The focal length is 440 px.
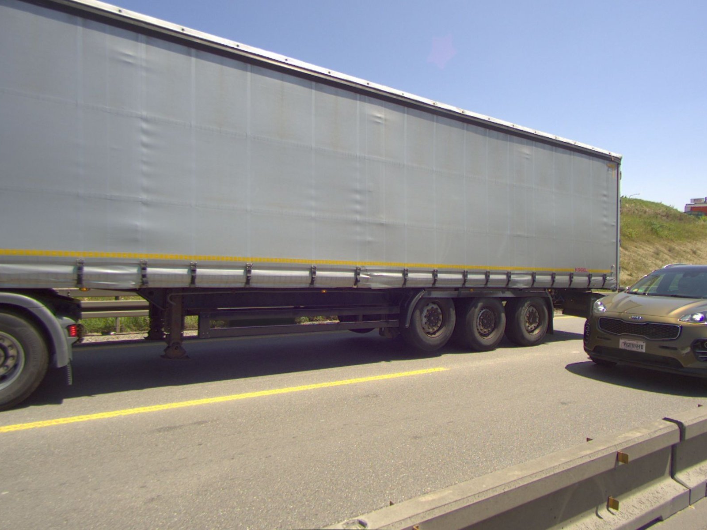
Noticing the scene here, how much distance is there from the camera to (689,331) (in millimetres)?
5799

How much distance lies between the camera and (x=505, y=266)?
8.09 metres

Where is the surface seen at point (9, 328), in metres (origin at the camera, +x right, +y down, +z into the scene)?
(-3.32, 0.59, 4.09)

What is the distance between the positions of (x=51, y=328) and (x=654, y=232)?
46.1m

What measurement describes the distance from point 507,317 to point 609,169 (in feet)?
15.2

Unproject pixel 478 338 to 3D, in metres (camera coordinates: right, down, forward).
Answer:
(2.56, 1.45, 8.95)

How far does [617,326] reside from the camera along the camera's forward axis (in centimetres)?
702

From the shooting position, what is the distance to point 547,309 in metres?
9.12

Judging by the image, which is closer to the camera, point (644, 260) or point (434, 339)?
point (434, 339)

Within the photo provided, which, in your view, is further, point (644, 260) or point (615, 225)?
point (644, 260)

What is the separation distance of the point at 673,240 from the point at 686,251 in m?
1.88

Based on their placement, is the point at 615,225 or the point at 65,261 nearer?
the point at 65,261

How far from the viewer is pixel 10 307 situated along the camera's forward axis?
4.10 metres

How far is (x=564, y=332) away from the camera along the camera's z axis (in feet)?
33.2

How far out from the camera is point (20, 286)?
4215 millimetres

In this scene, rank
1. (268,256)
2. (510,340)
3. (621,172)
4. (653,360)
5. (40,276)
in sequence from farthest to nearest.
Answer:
(621,172), (510,340), (653,360), (268,256), (40,276)

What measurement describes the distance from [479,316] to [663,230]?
138ft

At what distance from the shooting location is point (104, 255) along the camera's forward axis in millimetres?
4567

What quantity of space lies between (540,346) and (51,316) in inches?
297

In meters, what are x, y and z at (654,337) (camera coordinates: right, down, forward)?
(4.41, 1.03, 6.51)

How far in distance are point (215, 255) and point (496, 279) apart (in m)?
5.05

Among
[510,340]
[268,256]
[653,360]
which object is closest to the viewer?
[268,256]

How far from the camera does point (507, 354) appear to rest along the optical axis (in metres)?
7.37
